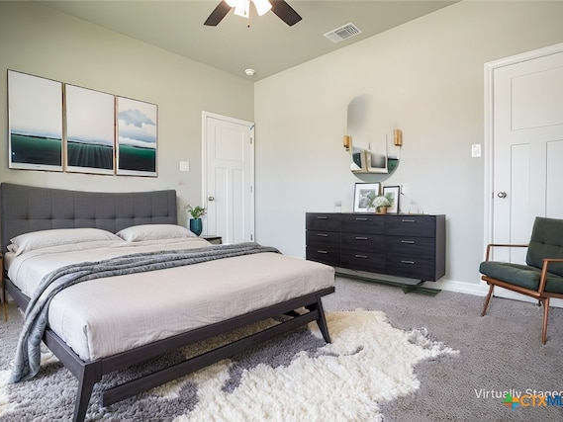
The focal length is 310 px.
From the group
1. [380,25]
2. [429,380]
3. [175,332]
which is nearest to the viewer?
[175,332]

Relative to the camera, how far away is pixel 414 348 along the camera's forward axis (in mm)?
2061

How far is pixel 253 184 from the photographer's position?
5380mm

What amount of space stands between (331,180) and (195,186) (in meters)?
1.98

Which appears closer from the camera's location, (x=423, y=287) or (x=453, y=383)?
(x=453, y=383)

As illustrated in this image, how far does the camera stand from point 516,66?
307 centimetres

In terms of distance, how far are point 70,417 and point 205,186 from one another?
3.58 metres

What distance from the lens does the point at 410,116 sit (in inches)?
146

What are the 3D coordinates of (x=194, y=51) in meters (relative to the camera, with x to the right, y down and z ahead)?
(-1.20, -2.19, 4.26)

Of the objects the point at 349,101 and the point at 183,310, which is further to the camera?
the point at 349,101

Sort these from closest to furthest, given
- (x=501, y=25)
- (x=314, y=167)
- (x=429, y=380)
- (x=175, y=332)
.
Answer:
1. (x=175, y=332)
2. (x=429, y=380)
3. (x=501, y=25)
4. (x=314, y=167)

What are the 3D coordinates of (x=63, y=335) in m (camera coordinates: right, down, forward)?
(-0.93, 0.53, 1.30)

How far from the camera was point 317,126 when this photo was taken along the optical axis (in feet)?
15.1

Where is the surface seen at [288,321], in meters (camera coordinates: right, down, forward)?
(0.04, 0.71, 2.02)

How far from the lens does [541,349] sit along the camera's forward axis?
2082 mm

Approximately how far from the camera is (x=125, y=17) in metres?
3.43

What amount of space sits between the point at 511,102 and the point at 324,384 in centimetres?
316

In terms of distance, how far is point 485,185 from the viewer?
3233mm

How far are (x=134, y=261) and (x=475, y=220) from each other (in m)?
3.23

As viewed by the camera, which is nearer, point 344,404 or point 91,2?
point 344,404

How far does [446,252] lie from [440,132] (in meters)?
1.31

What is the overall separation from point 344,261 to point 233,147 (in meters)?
2.59

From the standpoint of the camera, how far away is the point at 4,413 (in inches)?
52.9
